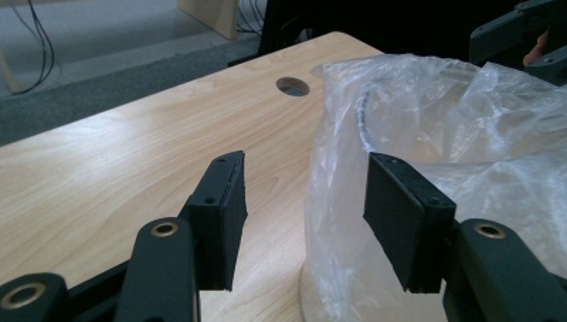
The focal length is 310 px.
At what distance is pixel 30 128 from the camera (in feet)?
3.671

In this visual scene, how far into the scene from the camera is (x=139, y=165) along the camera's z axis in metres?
0.289

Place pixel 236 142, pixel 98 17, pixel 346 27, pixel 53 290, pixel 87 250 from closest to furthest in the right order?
pixel 53 290 < pixel 87 250 < pixel 236 142 < pixel 346 27 < pixel 98 17

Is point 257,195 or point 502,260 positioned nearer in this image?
point 502,260

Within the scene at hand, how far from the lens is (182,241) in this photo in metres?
0.063

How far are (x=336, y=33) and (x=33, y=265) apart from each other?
58.6cm

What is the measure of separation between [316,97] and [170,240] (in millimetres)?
390

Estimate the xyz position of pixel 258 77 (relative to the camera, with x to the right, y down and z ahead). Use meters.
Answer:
(-0.035, -0.120, 0.439)

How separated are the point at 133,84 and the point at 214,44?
0.616m

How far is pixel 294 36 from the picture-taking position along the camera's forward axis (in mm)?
1637

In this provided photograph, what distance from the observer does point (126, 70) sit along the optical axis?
1.485 meters

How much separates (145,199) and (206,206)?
220 millimetres

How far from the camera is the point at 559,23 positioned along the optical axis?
0.232 m

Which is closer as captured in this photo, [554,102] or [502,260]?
[502,260]

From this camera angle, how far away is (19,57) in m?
1.377

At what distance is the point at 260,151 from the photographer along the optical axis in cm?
33.4

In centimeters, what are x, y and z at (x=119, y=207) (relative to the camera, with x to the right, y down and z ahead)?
(-13.6, 3.9, 25.4)

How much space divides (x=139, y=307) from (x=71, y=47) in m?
1.907

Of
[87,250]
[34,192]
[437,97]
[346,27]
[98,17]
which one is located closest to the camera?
[437,97]

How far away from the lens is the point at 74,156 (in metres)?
0.281

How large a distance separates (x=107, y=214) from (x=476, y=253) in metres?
0.262

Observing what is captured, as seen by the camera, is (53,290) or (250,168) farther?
(250,168)

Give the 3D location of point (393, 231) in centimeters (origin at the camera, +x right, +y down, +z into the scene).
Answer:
(2.9, 1.9, 8.2)
